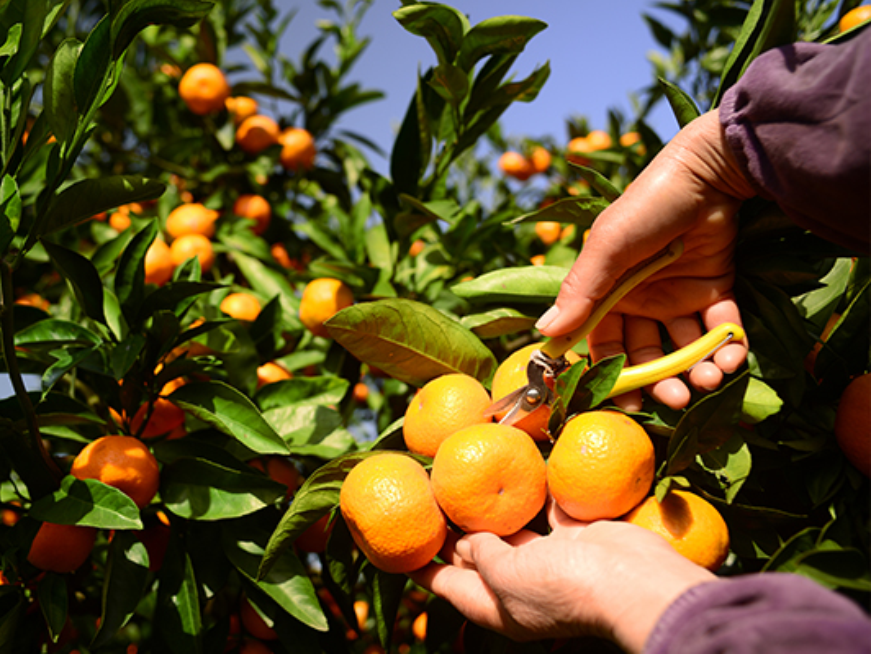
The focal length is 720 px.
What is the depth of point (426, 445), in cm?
40.2
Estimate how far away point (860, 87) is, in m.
0.31
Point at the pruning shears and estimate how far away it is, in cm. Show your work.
Position in the image: (634, 374)
Edge pixels: (487, 410), (735, 325)
Size in pixels = √((735 − 487)² + (410 − 325)²) = 262 px
Real size ≈ 14.2 cm
Distance from the camera = focal length × real size ÷ size in pixels = 720 × 14.2 ÷ 262 = 39.0 cm
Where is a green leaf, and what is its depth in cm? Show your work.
Position in the image: (410, 341)
Edge pixels: (328, 320), (495, 363)
Size in pixels = √((495 − 328)² + (363 − 320)²) = 172 px
Real size ≈ 9.8 cm
Distance from the camera = focal length × real size ÷ size in pixels = 720 × 9.8 ÷ 172 = 41.0 cm
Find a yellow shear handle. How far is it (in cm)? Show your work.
Position in the image: (613, 299)
Edge pixels: (546, 354), (680, 240)
Size in pixels = √((680 − 546)² + (354 − 240)²) = 176 px
Real size ≈ 9.9 cm
Distance from the camera = focal length × real size ÷ size in pixels = 720 × 9.9 ÷ 176 = 40.5 cm
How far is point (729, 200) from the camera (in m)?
0.40
